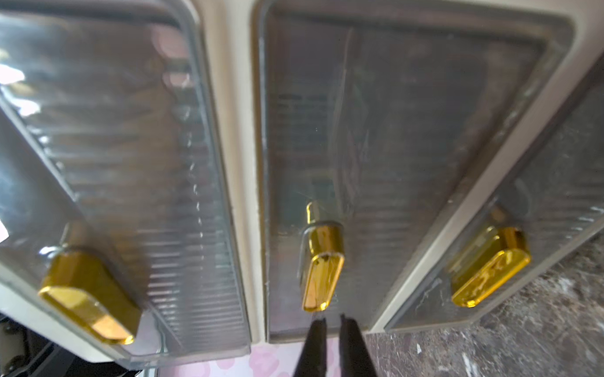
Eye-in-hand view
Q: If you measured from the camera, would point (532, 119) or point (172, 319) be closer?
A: Point (532, 119)
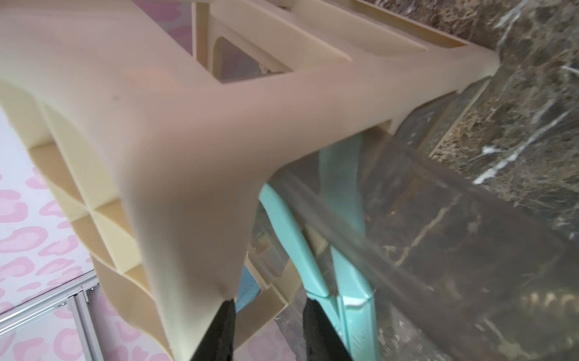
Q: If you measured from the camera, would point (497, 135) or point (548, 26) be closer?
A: Point (548, 26)
